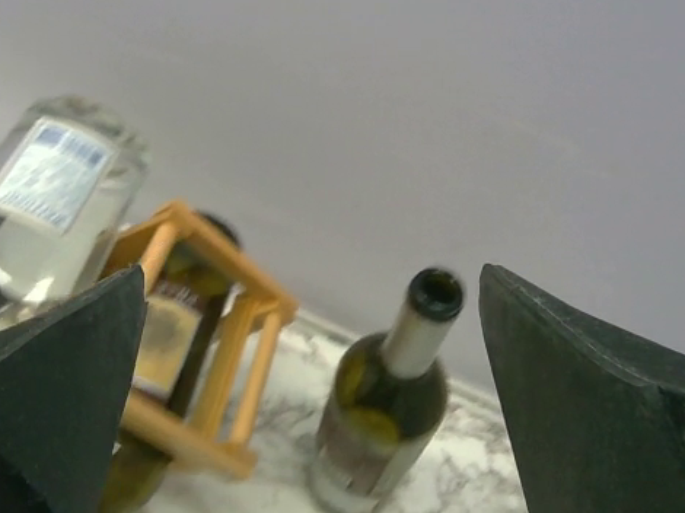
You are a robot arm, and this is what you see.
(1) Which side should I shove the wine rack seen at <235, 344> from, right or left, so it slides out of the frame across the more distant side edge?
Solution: left
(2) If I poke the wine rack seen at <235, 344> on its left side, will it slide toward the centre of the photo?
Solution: yes
